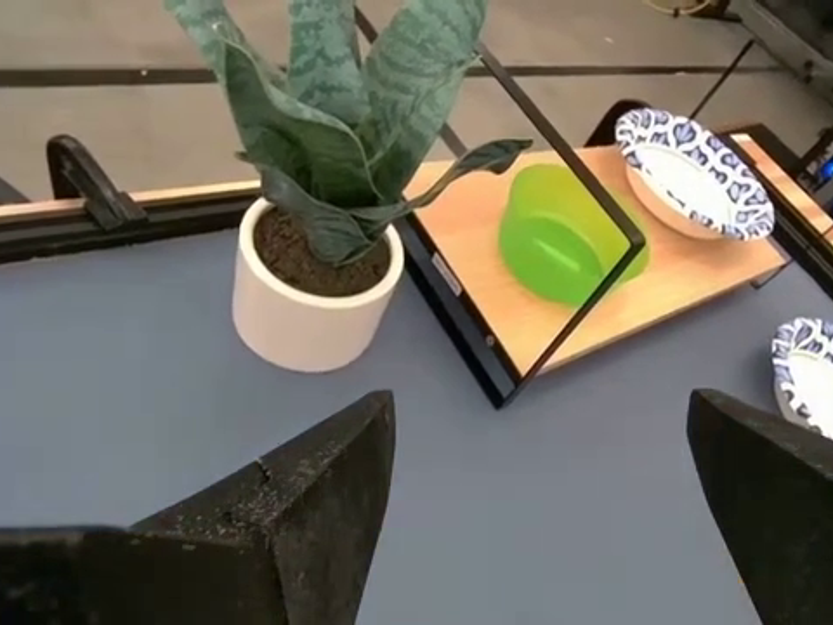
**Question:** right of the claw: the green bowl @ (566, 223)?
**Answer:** yes

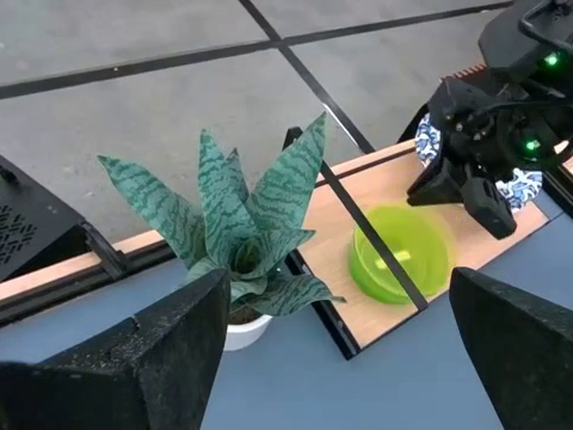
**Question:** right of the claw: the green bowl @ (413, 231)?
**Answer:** yes

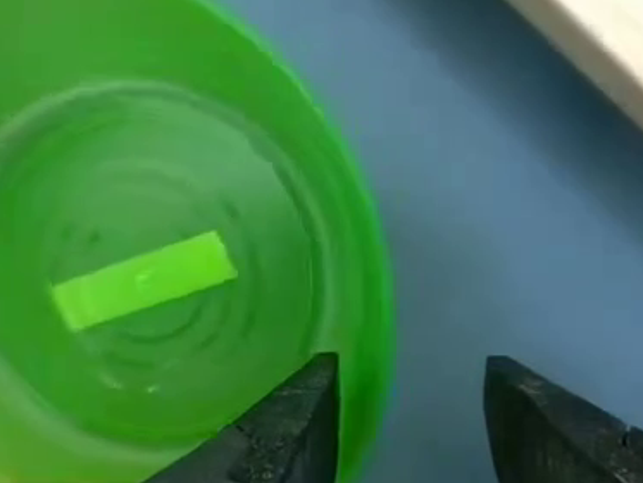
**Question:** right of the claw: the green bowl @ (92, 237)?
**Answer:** no

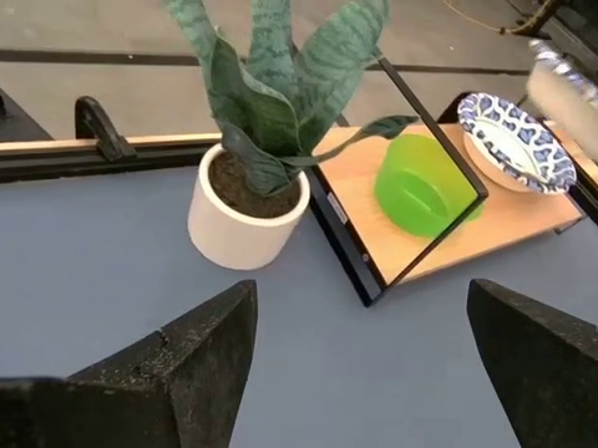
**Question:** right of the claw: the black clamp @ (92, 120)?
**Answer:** no

